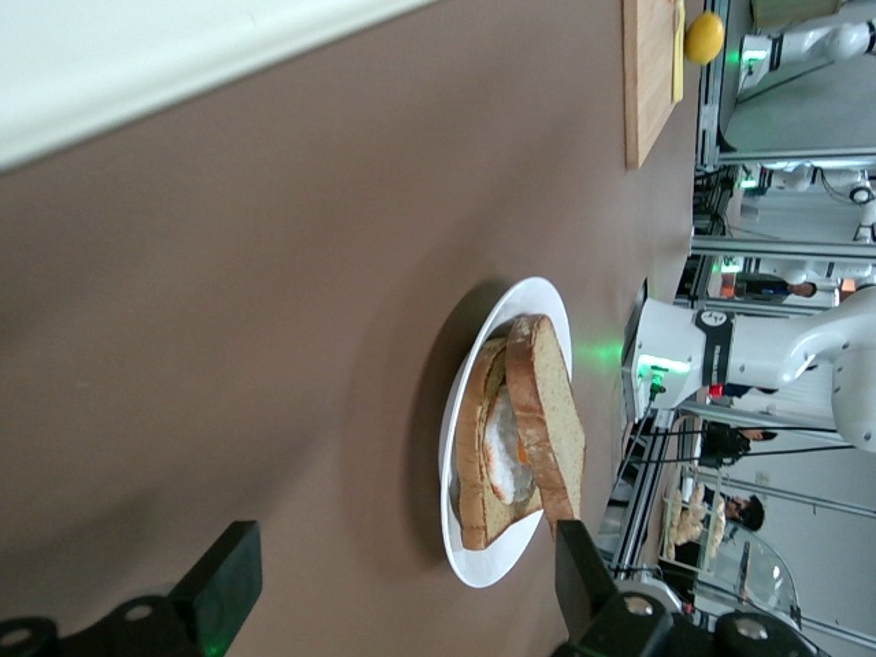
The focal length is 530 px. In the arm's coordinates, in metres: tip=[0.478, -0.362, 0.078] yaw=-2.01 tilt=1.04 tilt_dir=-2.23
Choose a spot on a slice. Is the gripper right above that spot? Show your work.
Slice: at (546, 418)
Where the gripper would land: (229, 466)
Gap right in the image: about 0.180 m
Gap up in the image: about -0.038 m, ignoring height (the point only appears above the landing spot because of the viewpoint)
Image right, in the arm's axes = (cos(yaw), sin(yaw)) = (cos(-2.01), sin(-2.01)) = (-0.425, -0.905)
Image up, in the arm's axes = (-sin(yaw), cos(yaw)) = (0.905, -0.425)
Move = gap right * image right + gap up * image up = 0.180 * (-0.425, -0.905) + (-0.038) * (0.905, -0.425) = (-0.111, -0.147) m
Target = tip + move = (0.478, -0.362) + (-0.111, -0.147) = (0.367, -0.509) m
Distance to move = sqrt((-0.111)^2 + (-0.147)^2) = 0.184 m
Lined up (within 0.02 m)? 0.184 >= 0.02, so no
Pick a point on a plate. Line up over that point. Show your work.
Plate: at (482, 563)
Where the gripper would land: (229, 466)
Gap right in the image: about 0.161 m
Gap up in the image: about -0.148 m
Image right, in the arm's axes = (cos(yaw), sin(yaw)) = (cos(-2.01), sin(-2.01)) = (-0.425, -0.905)
Image up, in the arm's axes = (-sin(yaw), cos(yaw)) = (0.905, -0.425)
Move = gap right * image right + gap up * image up = 0.161 * (-0.425, -0.905) + (-0.148) * (0.905, -0.425) = (-0.202, -0.083) m
Target = tip + move = (0.478, -0.362) + (-0.202, -0.083) = (0.276, -0.445) m
Distance to move = sqrt((-0.202)^2 + (-0.083)^2) = 0.218 m
Lined up before moving (within 0.02 m)? 0.218 >= 0.02, so no
